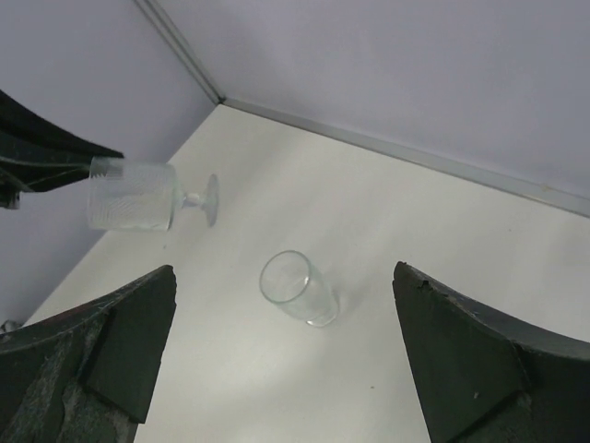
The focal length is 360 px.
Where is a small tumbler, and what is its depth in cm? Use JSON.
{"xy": [291, 283], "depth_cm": 46.1}
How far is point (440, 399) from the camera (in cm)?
10.4
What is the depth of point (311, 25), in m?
0.521
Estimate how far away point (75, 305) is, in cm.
74.2
